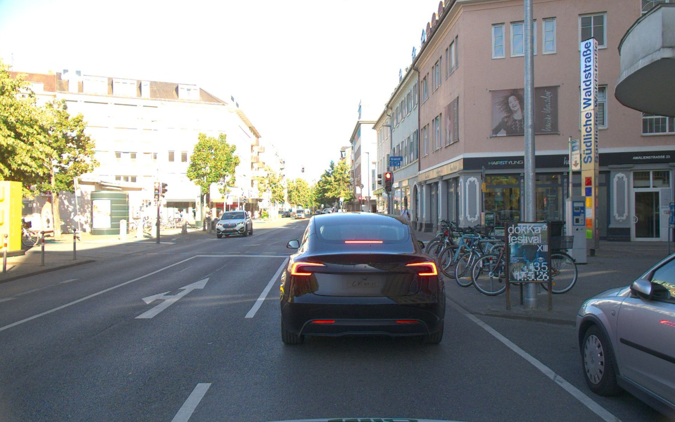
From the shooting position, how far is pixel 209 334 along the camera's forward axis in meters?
7.03

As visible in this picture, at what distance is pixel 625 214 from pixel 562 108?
5331 millimetres

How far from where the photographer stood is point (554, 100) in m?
26.1

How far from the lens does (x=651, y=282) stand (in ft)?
13.1

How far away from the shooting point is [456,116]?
29.0 m

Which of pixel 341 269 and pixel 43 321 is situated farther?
pixel 43 321

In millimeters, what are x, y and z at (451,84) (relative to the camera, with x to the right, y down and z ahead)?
(5769, -6225, 30148)

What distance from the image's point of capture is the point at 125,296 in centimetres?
1026

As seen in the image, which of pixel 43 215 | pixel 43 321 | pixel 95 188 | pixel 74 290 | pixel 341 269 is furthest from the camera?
pixel 95 188

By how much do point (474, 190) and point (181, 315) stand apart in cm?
2098

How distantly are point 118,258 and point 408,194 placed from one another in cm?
2931

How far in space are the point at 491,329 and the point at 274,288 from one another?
5.02m

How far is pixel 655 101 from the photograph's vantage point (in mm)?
12592

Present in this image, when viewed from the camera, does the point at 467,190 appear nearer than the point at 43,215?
Yes

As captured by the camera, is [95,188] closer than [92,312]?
No

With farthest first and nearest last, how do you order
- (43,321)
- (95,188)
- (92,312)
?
(95,188) → (92,312) → (43,321)

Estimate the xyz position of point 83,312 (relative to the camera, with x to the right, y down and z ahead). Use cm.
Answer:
(-403, 156, 882)

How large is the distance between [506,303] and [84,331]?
20.3ft

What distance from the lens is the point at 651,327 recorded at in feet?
13.3

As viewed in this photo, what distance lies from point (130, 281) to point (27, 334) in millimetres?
5898

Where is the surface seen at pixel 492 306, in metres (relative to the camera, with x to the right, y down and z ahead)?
(2.28, 1.44, 8.66)

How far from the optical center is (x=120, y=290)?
1118 centimetres

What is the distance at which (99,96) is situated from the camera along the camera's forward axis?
7772 cm
